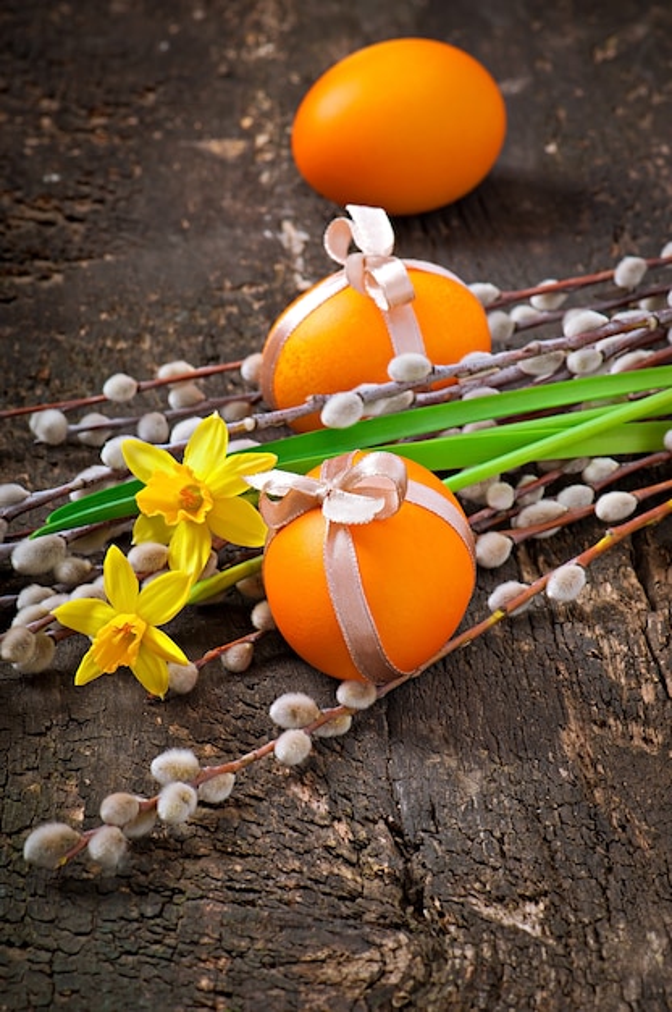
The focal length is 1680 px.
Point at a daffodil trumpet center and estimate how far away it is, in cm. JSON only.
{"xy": [176, 497], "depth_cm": 40.2}
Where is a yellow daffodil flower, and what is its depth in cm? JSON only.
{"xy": [196, 495], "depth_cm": 40.2}
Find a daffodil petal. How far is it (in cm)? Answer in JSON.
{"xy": [207, 446], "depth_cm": 40.2}
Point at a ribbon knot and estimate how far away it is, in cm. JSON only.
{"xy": [335, 490], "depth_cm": 39.2}
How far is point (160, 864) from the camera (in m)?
0.382
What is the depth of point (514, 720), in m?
0.411
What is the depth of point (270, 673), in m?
0.421
